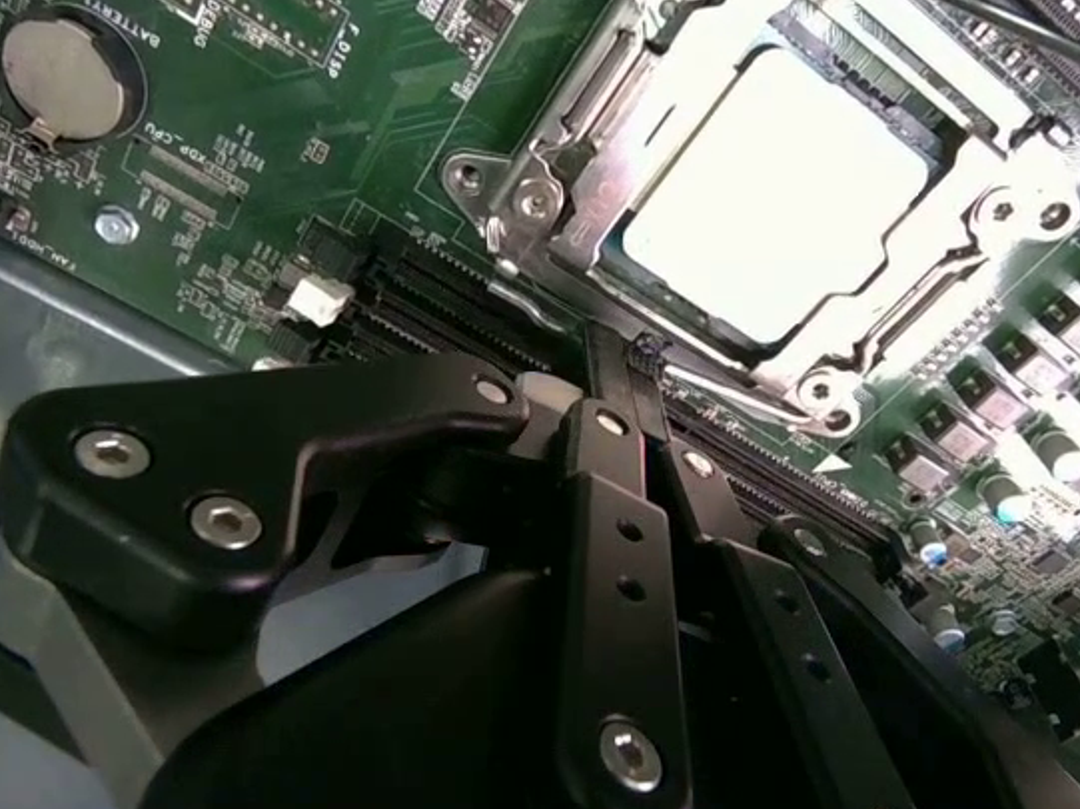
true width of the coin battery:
2 cm
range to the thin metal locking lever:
12 cm
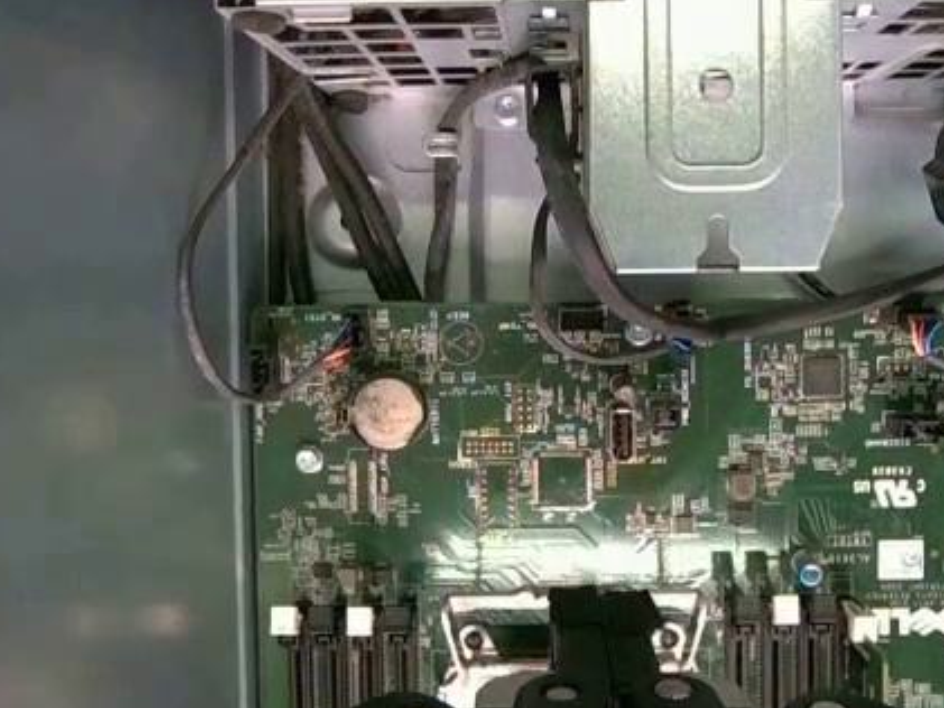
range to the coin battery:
25 cm
